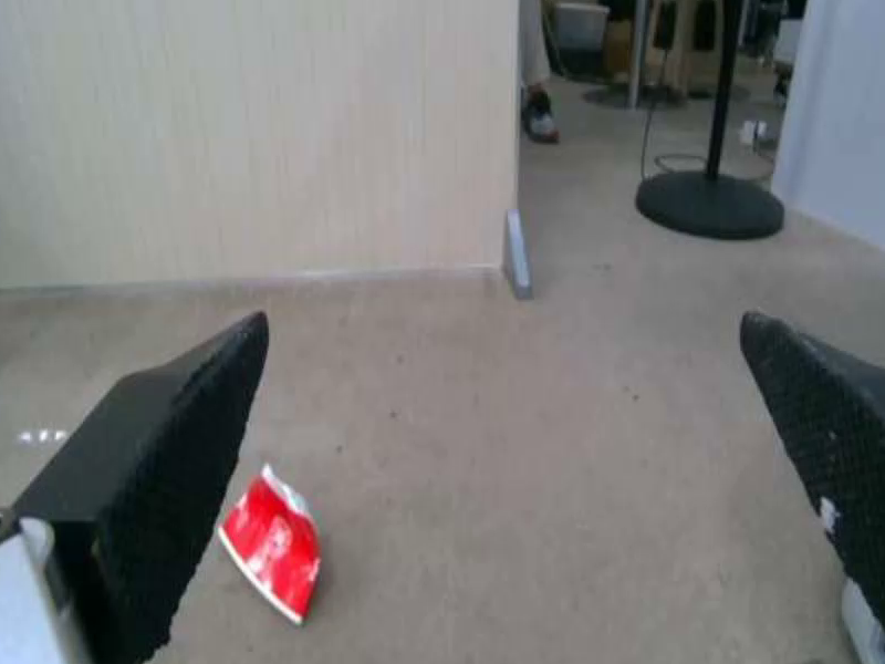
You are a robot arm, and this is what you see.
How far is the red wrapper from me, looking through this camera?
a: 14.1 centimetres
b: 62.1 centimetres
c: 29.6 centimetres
b
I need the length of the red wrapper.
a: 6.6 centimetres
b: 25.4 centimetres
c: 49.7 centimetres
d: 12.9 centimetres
d
